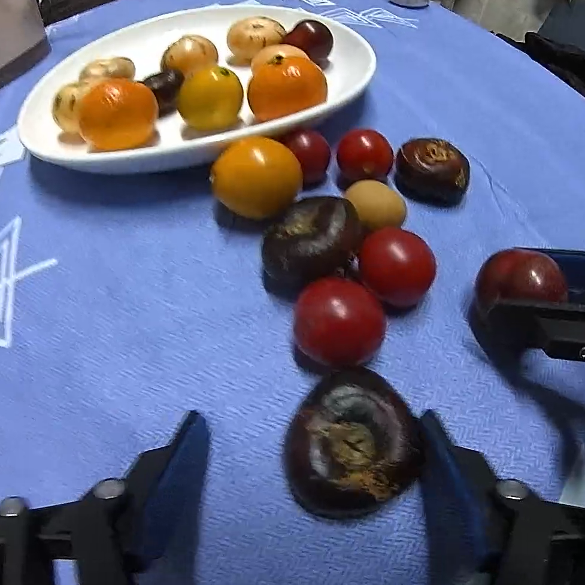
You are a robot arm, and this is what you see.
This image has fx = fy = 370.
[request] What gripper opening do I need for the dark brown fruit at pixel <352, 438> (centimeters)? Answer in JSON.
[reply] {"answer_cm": 4.4}
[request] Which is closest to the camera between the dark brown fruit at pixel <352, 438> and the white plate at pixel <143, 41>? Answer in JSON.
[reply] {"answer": "dark brown fruit"}
